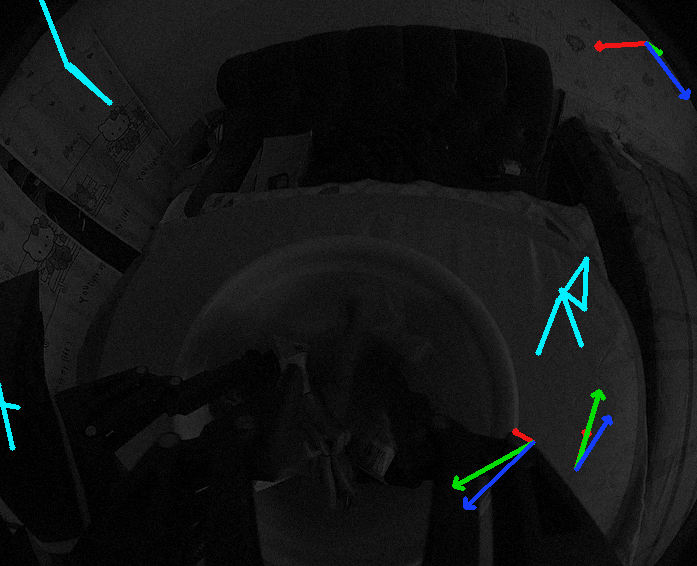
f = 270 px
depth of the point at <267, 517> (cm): 17
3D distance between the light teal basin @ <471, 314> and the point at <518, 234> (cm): 19
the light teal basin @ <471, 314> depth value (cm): 17
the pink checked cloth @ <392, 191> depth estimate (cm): 37
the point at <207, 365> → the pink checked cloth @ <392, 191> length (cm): 33
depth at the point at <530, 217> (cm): 30
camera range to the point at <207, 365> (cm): 22
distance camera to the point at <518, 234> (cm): 27
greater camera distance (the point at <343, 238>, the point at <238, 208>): point at <238, 208>
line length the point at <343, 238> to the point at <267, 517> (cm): 24
